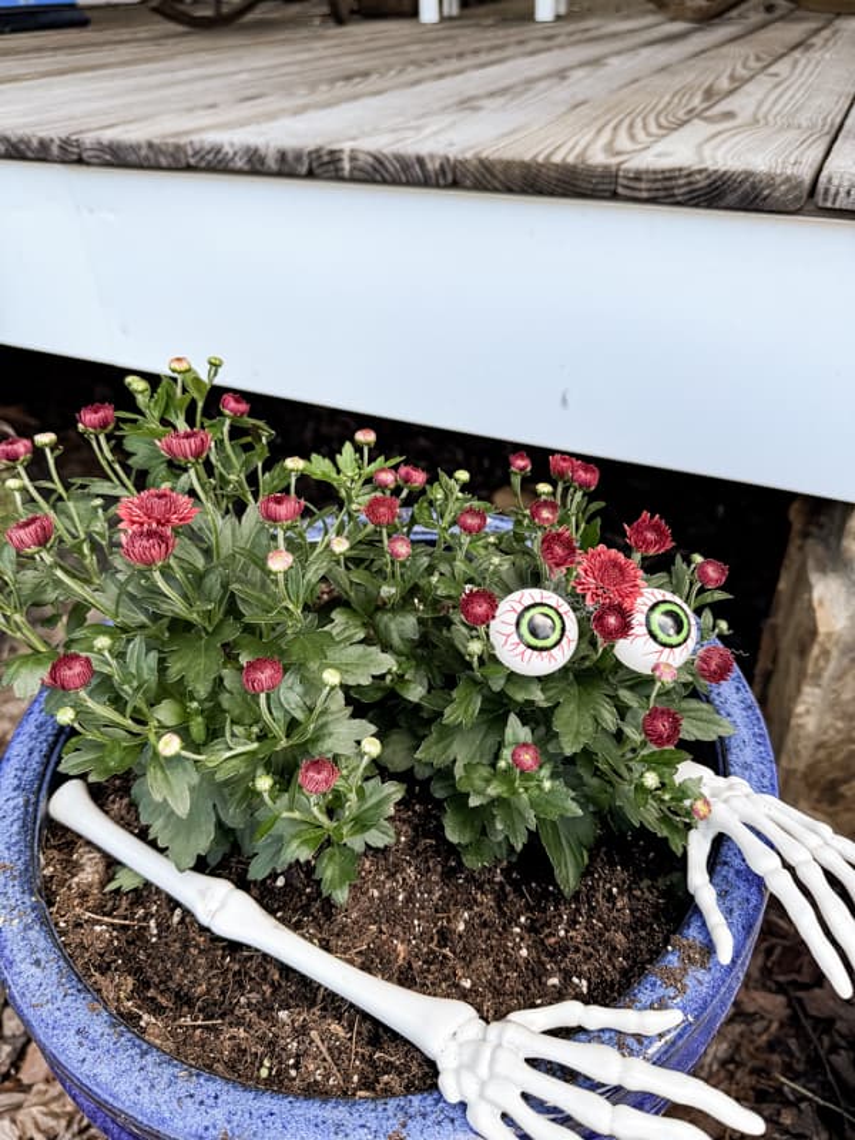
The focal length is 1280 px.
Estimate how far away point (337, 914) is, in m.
0.682
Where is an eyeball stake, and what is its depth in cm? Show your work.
Pixel: (533, 631)
Endpoints: (498, 609), (572, 656)
Size in pixels = sqrt((572 - 498)^2 + (656 - 609)^2) = 88 px
Physical size: about 4.1 cm
Distance from the camera = focal length * physical size / size in pixels = 1280 * 4.1 / 88 = 59.6 cm
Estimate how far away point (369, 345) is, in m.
0.867
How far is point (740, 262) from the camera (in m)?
0.726
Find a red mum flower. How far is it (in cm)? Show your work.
Pixel: (156, 509)
Endpoints: (116, 512), (197, 508)
Size in pixels = sqrt((197 - 116)^2 + (512 - 508)^2) = 81 px
Physical size: about 3.6 cm
Distance from the camera = focal length * physical size / size in pixels = 1280 * 3.6 / 81 = 56.9 cm
